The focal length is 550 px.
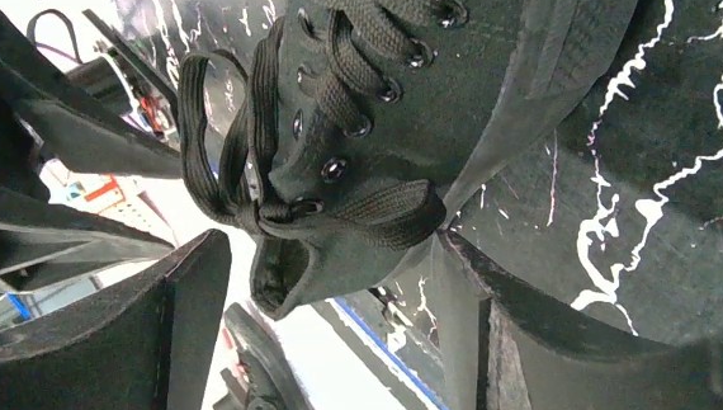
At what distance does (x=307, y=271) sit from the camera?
21.7 cm

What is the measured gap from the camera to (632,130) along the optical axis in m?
0.14

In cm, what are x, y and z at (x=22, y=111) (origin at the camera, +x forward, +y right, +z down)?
(25.7, -16.2, -4.5)

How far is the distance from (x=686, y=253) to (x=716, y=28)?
0.06m

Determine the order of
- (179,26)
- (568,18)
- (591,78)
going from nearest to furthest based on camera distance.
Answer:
1. (568,18)
2. (591,78)
3. (179,26)

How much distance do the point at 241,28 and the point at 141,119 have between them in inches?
12.11

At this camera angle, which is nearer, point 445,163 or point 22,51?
point 445,163

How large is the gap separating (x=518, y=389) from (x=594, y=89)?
0.320 feet

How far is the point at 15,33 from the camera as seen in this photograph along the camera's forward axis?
0.24 meters

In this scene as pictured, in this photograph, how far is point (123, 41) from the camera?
0.51m

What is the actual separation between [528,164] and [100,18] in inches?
19.69

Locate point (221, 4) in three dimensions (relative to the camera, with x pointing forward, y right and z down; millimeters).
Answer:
(293, -77, -109)

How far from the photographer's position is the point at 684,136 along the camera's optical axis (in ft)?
0.43

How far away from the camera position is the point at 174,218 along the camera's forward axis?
816 mm

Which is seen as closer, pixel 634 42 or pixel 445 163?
pixel 634 42

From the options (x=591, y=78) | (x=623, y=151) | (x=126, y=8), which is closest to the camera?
(x=591, y=78)

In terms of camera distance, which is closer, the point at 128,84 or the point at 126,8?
the point at 126,8

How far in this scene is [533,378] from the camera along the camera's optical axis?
67 millimetres

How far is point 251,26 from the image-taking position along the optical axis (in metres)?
0.28

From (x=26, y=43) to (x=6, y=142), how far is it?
0.158 feet

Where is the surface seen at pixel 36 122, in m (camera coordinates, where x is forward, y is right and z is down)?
(0.262, -0.158, -0.040)

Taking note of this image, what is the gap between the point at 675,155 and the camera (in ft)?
0.45

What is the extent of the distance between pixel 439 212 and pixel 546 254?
2.52 inches
